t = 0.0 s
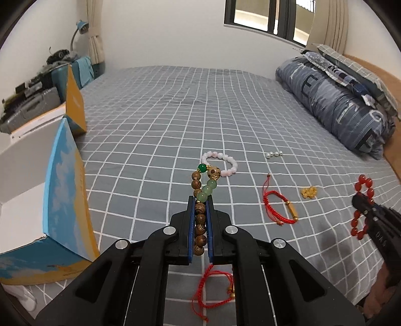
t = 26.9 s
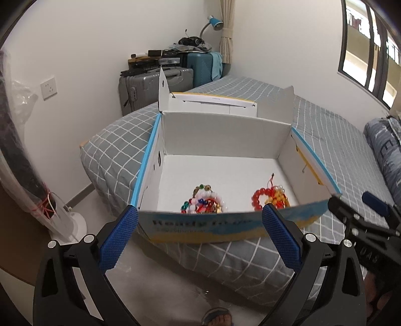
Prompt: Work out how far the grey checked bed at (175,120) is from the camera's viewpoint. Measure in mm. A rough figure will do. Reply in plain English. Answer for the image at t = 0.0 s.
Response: The grey checked bed at (175,120) lies at roughly 454 mm from the camera.

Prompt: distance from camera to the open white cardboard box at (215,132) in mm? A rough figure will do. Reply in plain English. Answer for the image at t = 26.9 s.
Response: The image puts the open white cardboard box at (215,132) at a depth of 358 mm.

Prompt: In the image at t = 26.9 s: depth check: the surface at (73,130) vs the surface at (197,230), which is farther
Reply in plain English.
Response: Of the pair the surface at (73,130) and the surface at (197,230), the one farther out is the surface at (73,130).

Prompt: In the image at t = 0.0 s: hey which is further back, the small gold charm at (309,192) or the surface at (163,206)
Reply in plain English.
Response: As for the small gold charm at (309,192) and the surface at (163,206), the farther away is the small gold charm at (309,192).

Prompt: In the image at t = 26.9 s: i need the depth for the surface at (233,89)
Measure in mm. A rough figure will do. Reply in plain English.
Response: The z-distance from the camera to the surface at (233,89) is 968 mm.

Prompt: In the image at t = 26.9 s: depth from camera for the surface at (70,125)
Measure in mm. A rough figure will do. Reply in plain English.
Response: The distance from the camera to the surface at (70,125) is 610 mm.

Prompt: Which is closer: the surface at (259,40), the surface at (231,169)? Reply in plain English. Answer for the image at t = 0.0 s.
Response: Checking the surface at (259,40) against the surface at (231,169), the one with less depth is the surface at (231,169).

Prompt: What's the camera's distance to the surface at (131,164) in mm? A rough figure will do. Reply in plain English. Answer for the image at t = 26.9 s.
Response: From the lens, the surface at (131,164) is about 359 mm away.

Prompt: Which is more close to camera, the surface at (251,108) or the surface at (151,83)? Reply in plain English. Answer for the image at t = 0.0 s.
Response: For the surface at (251,108) versus the surface at (151,83), closer to the camera is the surface at (251,108).

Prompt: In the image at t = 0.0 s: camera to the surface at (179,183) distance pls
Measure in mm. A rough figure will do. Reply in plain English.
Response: The camera is separated from the surface at (179,183) by 262 mm.

